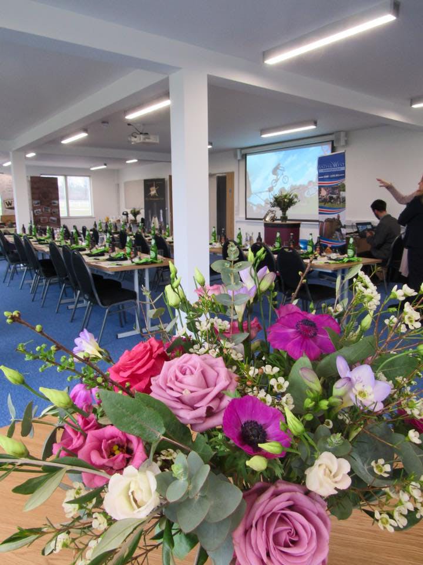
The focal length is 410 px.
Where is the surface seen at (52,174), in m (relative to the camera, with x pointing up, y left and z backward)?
(3.97, 5.85, -14.98)

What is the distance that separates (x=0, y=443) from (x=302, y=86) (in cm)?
530

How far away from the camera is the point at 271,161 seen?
10.6 meters

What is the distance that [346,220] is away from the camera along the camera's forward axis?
8977mm

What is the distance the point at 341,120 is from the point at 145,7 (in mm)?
5547

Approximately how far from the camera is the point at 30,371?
11.4 ft

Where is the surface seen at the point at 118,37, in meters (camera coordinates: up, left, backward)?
(2.07, 0.79, -3.46)

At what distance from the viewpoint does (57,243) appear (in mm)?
7254

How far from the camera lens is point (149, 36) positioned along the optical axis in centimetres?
360

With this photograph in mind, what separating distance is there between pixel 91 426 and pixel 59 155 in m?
12.2

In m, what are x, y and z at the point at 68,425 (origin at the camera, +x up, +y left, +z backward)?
(-0.17, 0.17, -0.49)

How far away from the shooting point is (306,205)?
9883 mm

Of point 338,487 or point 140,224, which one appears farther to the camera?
point 140,224

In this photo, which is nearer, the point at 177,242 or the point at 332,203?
the point at 177,242

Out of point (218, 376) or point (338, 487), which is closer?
point (338, 487)

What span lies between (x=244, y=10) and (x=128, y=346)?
311 cm

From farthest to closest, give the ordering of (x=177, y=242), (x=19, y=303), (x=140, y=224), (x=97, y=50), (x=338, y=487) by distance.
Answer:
1. (x=140, y=224)
2. (x=19, y=303)
3. (x=177, y=242)
4. (x=97, y=50)
5. (x=338, y=487)

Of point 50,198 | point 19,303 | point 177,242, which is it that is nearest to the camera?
point 177,242

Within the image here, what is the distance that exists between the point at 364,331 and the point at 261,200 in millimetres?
10724

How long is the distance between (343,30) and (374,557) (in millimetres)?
3793

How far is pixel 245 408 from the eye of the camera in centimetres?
45

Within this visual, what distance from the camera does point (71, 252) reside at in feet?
13.9

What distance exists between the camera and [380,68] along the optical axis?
467cm
